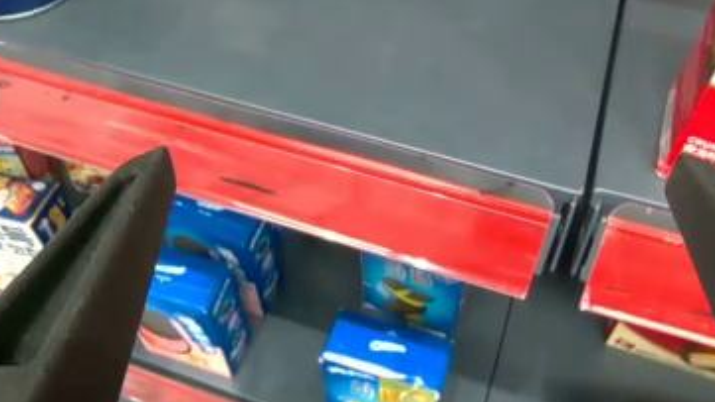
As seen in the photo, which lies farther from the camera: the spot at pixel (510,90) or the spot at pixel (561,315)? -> The spot at pixel (561,315)
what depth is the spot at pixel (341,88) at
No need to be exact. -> 294 mm
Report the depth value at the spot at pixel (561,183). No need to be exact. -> 263 mm
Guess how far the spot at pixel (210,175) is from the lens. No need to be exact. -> 294 mm
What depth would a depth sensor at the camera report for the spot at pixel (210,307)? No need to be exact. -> 548 mm
